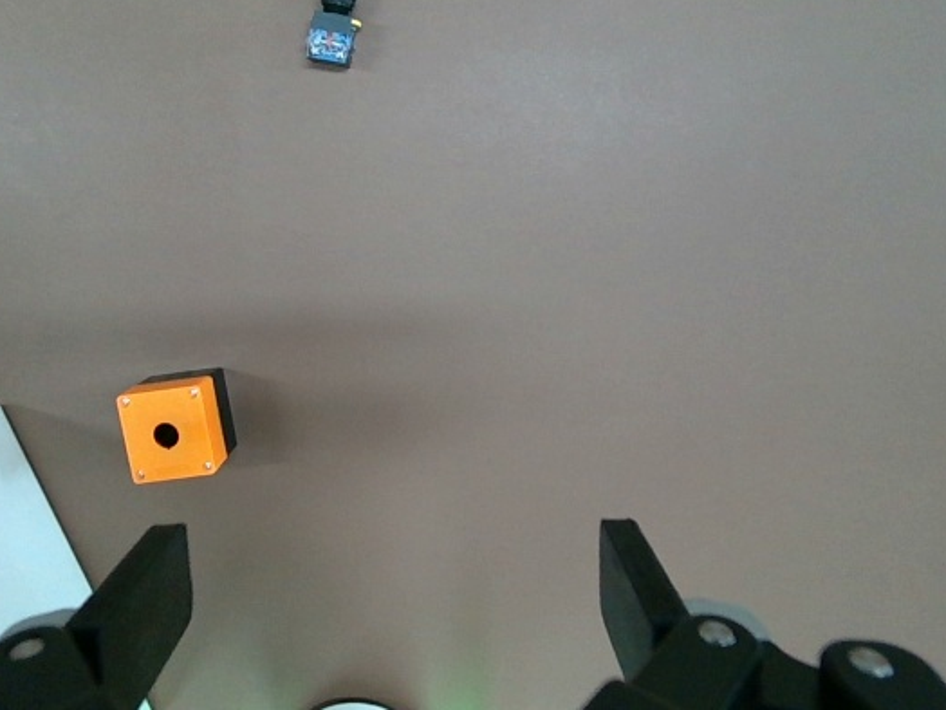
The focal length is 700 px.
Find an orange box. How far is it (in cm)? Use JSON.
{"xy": [177, 429], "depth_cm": 58.3}
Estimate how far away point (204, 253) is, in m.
0.627
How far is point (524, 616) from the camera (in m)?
0.675
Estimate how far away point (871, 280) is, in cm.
62.7
